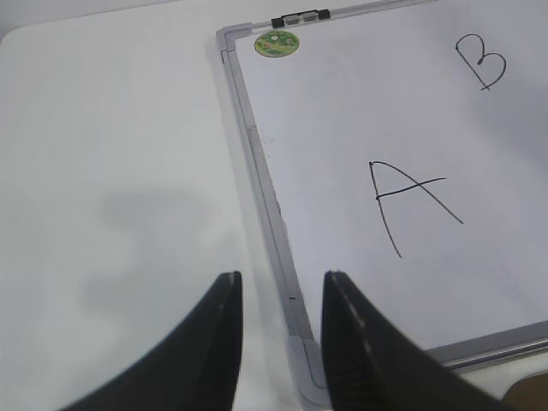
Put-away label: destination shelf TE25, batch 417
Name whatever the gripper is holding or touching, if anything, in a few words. Nothing visible
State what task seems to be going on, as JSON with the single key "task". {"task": "drawing on or wiping a whiteboard"}
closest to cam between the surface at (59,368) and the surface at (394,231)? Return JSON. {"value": "surface at (59,368)"}
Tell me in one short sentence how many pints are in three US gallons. There are 24 US pints in three US gallons.
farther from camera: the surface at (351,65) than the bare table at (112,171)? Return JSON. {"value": true}
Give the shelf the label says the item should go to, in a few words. Shelf TE25
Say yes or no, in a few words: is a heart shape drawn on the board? Yes, there is one.
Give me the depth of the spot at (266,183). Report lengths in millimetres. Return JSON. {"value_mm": 421}
